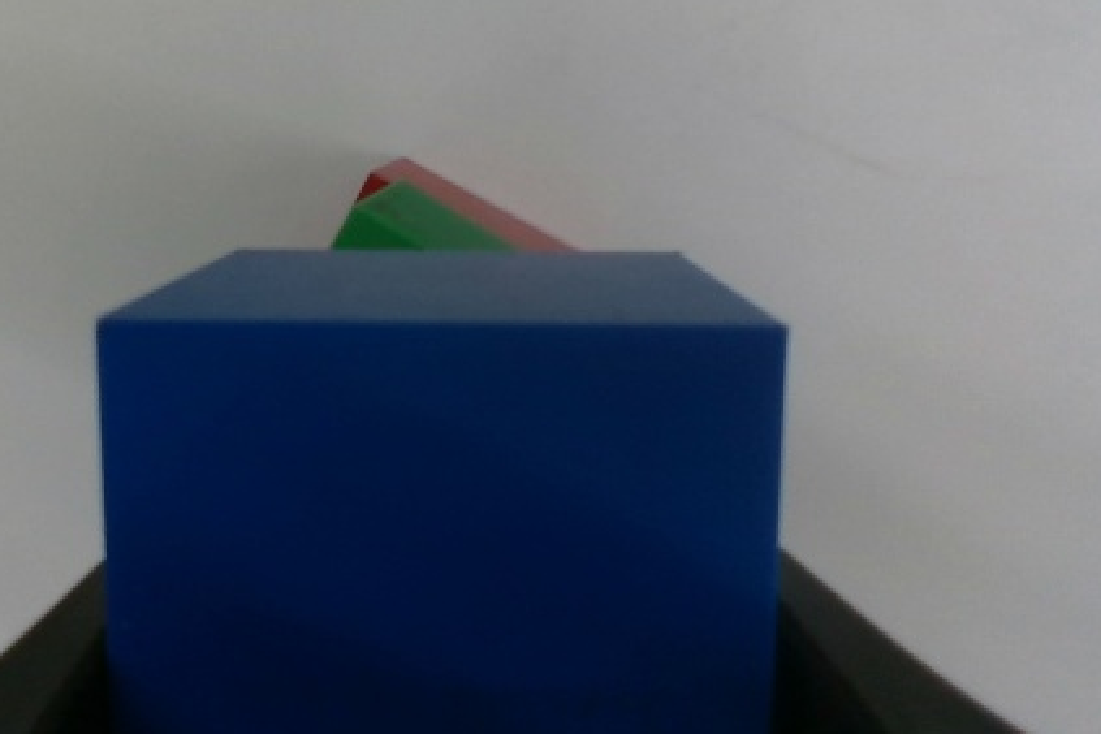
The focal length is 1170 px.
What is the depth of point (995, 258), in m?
0.256
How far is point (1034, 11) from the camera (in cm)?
24.7
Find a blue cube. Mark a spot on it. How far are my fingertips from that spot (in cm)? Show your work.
Where the fingertips would meet: at (455, 636), depth ≈ 11.9 cm
Blue cube: at (443, 443), depth ≈ 8.8 cm
Forward = object depth - fingertip depth = 8.8 - 11.9 = -3.1 cm
Right of the fingertips ≈ -0.3 cm
Down from the fingertips ≈ -2.3 cm
Total distance = √(forward² + right² + down²) = √((-3.1)² + (-0.3)² + (-2.3)²) = 3.9 cm
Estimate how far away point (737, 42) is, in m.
0.254
